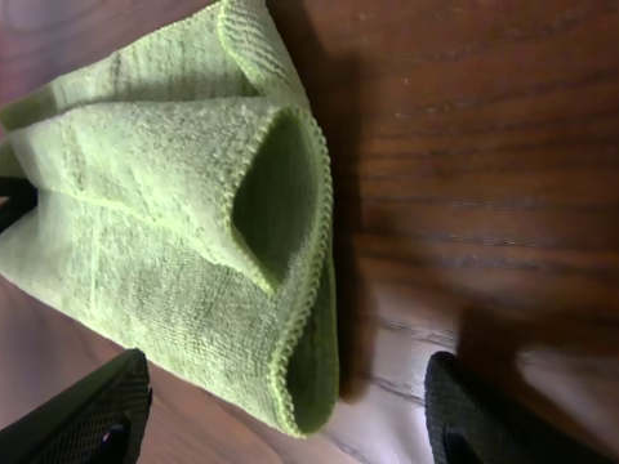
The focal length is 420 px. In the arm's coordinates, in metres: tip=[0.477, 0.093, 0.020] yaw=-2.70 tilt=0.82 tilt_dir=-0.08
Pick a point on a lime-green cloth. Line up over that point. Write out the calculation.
Lime-green cloth: pixel (165, 143)
Spot straight below the gripper: (355, 351)
Error right in the image ≈ -0.047 m
Error up in the image ≈ 0.059 m
Image right, in the arm's axes = (cos(yaw), sin(yaw)) = (cos(-2.70), sin(-2.70)) = (-0.904, -0.427)
Image up, in the arm's axes = (-sin(yaw), cos(yaw)) = (0.427, -0.904)
Move = error right · image right + error up · image up = -0.047 · (-0.904, -0.427) + 0.059 · (0.427, -0.904) = (0.068, -0.033) m
Goal = tip + move = (0.477, 0.093) + (0.068, -0.033) = (0.545, 0.060) m
Length of the move = √(0.068² + (-0.033)²) = 0.076 m
Already lined up (within 0.02 m)? 0.076 ≥ 0.02, so no
